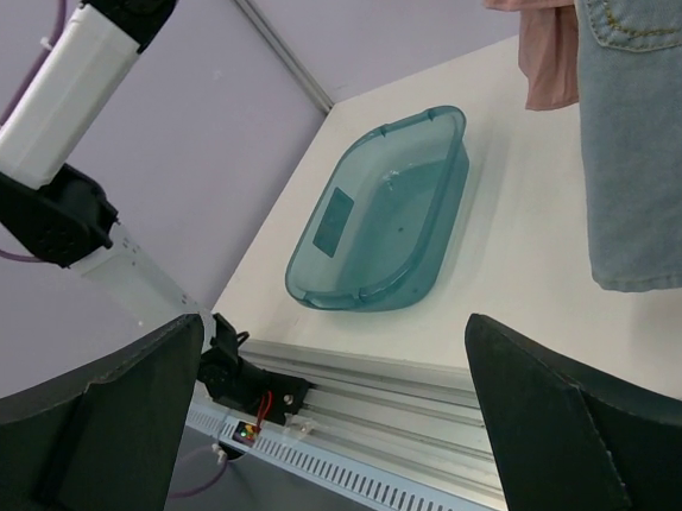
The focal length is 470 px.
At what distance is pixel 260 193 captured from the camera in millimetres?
1120

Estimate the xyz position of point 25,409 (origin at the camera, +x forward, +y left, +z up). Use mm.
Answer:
(72, 50, -24)

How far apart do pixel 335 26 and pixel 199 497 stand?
3.191 ft

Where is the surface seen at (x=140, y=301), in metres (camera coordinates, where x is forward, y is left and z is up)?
(0.551, 0.239, -0.055)

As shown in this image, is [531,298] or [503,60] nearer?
[531,298]

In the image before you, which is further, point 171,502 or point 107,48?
point 171,502

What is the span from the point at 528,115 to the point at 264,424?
62.5cm

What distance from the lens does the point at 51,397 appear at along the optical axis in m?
0.080

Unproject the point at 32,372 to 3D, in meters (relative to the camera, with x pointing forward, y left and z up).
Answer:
(0.775, 0.522, -0.198)

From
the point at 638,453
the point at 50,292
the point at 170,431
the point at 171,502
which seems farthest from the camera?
the point at 50,292

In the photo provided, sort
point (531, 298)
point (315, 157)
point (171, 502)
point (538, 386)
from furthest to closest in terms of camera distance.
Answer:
point (315, 157)
point (171, 502)
point (531, 298)
point (538, 386)

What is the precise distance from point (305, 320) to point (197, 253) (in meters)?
0.359

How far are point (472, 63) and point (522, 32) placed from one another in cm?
57.3

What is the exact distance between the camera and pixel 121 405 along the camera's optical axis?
0.305ft

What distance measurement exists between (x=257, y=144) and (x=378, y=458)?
0.809 metres

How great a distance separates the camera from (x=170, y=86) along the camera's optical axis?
96.0 centimetres

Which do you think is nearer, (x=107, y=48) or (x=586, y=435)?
(x=586, y=435)

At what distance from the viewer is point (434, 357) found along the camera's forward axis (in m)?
0.568

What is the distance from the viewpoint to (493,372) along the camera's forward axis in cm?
12.5

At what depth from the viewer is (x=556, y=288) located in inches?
20.67

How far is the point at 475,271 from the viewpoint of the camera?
0.612 m

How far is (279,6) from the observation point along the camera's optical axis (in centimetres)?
106.4

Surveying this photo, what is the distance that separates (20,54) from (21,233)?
50.7 cm
